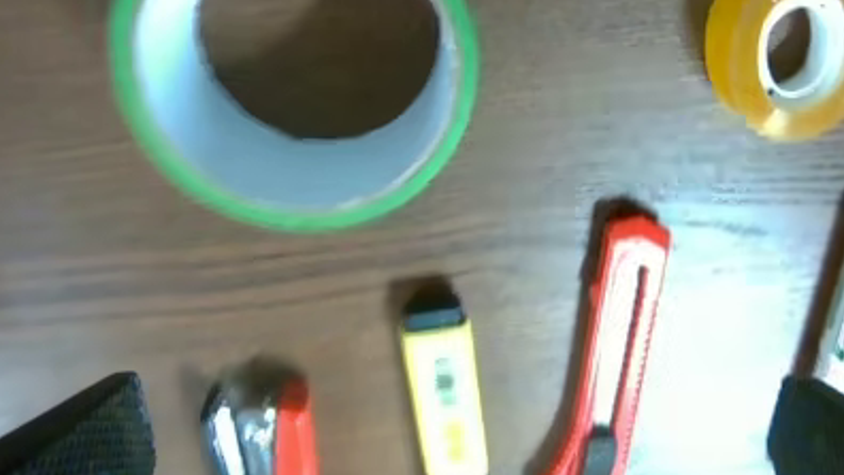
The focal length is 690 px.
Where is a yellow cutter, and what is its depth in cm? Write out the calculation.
Location: (446, 412)
Edges: (413, 416), (483, 406)
Apparent size = sqrt((483 - 413)^2 + (416 - 406)^2) = 71 px
Physical size: about 2.7 cm
Depth = focal length * physical size / apparent size = 690 * 2.7 / 71 = 26.2 cm
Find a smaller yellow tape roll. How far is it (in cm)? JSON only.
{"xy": [793, 43], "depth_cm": 23.2}
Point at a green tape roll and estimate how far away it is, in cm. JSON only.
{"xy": [297, 52], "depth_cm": 22.0}
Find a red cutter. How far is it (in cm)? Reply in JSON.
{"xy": [604, 361], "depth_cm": 26.7}
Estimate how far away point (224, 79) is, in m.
0.221
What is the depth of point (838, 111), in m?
0.224
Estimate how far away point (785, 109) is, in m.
0.224
